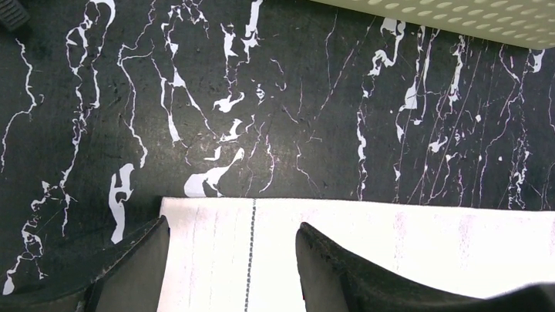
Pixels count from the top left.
Camera view: the white towel seen at (475,252) left or right of the gripper? right
In gripper-forward terms, how far away is the white towel seen at (475,252) from the tips? 2.8 inches
